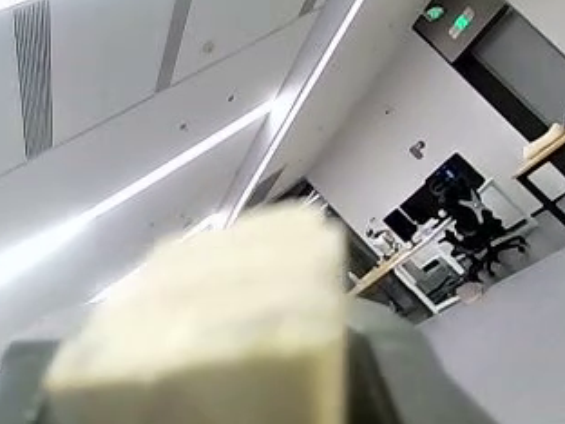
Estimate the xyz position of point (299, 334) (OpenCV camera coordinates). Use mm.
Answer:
(2, 14, 63)

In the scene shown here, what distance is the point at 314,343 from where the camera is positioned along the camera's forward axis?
6.2 centimetres

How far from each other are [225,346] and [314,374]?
11mm

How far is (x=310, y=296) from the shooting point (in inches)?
2.82

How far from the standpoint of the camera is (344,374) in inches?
2.66

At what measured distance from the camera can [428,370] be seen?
0.238ft

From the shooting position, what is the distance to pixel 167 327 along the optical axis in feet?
0.226

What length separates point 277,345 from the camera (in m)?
0.062

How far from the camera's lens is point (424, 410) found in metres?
0.066

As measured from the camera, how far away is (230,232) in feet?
0.304

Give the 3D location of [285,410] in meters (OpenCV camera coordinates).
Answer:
(0.000, 0.023, 0.063)

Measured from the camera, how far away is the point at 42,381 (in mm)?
68

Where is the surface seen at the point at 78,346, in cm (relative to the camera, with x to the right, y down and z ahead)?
(-2.6, 1.7, 6.7)
